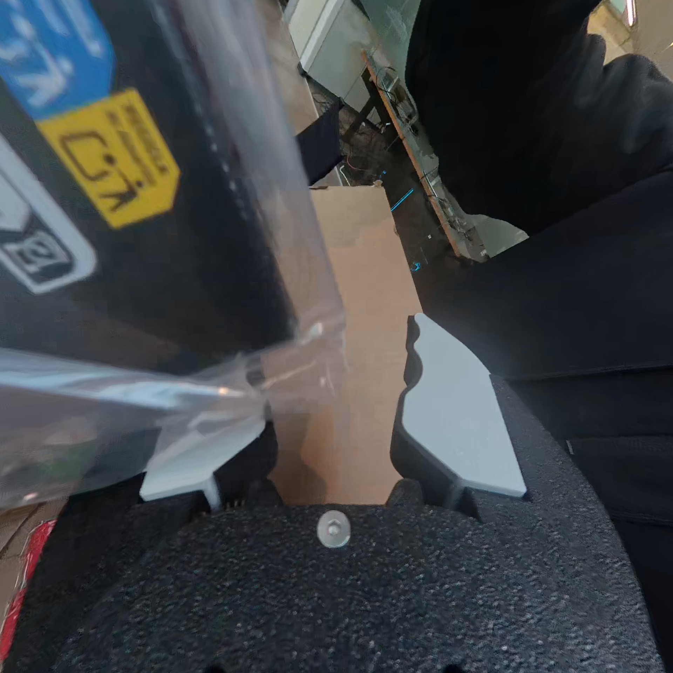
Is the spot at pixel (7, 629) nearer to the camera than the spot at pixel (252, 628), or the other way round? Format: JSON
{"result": "spot at pixel (252, 628)"}
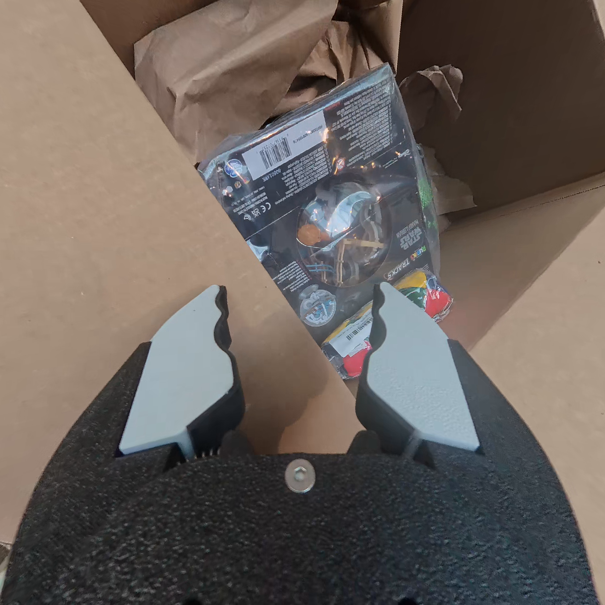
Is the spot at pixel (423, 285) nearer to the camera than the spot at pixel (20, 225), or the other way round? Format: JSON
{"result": "spot at pixel (20, 225)"}
